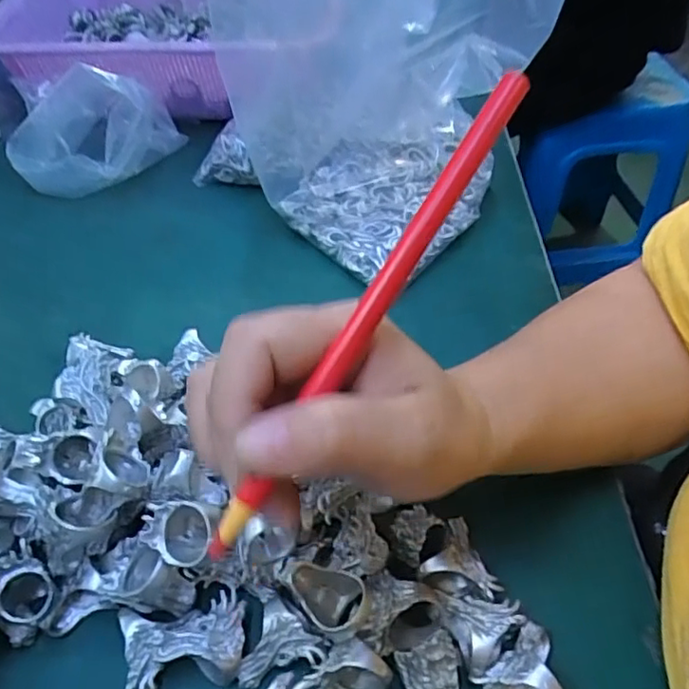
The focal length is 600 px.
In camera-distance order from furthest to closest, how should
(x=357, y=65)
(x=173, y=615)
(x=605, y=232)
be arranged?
(x=605, y=232) → (x=357, y=65) → (x=173, y=615)

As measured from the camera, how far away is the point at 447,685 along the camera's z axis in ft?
0.773

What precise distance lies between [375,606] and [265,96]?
37.8cm

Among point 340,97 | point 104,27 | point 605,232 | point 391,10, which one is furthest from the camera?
point 605,232

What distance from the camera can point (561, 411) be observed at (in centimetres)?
25.2

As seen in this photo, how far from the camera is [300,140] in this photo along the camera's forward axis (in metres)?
0.460

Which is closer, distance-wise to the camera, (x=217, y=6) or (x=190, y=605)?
(x=190, y=605)

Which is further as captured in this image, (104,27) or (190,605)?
(104,27)

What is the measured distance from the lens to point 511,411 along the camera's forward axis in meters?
0.239

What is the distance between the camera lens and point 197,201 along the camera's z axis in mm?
482

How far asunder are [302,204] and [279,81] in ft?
0.347

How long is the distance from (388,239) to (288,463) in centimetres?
26.4

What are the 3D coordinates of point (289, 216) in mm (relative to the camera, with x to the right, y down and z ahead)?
(-40, -94, 439)

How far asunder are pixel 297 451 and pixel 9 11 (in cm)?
63.8

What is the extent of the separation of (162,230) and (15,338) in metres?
0.132

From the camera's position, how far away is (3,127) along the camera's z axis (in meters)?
0.540

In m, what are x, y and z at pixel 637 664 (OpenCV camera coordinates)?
(0.125, 0.137, 0.255)

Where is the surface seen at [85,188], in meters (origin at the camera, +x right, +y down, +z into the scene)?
(-0.206, -0.124, 0.474)

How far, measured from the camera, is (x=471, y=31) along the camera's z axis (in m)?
0.364

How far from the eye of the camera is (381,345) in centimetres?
19.1

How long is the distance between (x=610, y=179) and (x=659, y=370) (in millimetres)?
1199

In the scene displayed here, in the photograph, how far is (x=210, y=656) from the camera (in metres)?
0.241

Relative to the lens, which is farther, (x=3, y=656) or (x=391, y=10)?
(x=391, y=10)
